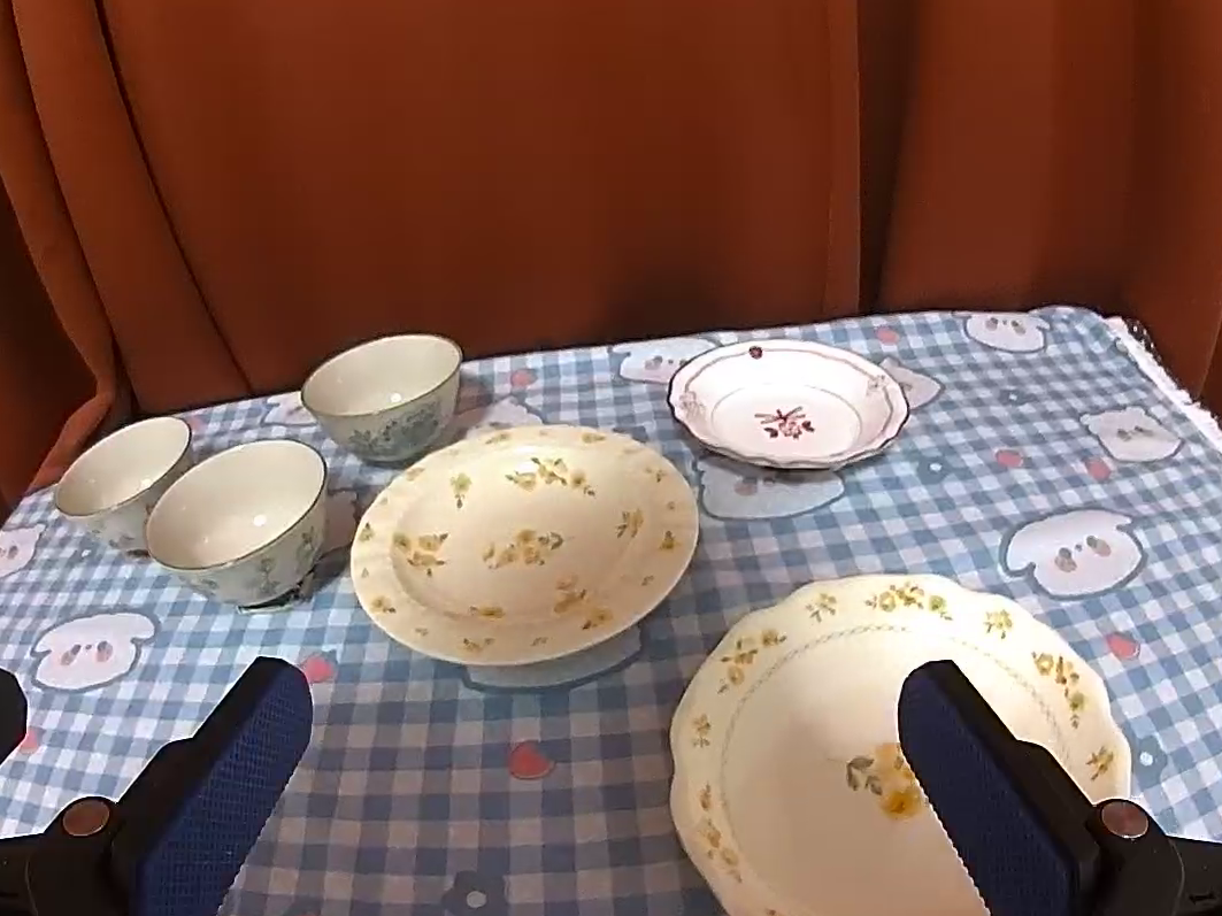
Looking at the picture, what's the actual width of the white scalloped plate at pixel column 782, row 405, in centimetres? 17.4 cm.
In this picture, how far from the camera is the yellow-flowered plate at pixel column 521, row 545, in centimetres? 43.6 cm.
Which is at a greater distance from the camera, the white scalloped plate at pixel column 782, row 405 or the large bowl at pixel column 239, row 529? The white scalloped plate.
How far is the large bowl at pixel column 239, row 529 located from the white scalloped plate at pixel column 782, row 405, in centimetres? 40.7 cm.
